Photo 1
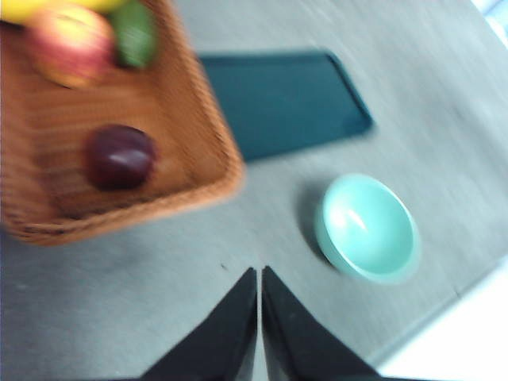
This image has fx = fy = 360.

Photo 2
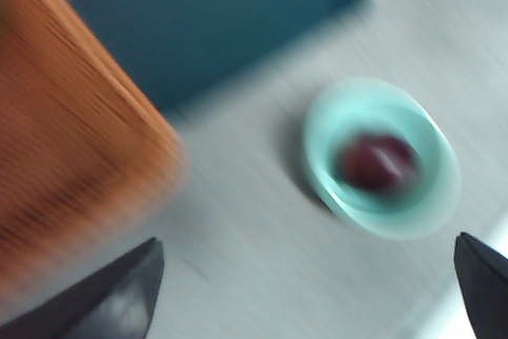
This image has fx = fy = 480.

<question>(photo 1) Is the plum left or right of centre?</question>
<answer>Left.</answer>
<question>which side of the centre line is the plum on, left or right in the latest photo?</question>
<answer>Right.</answer>
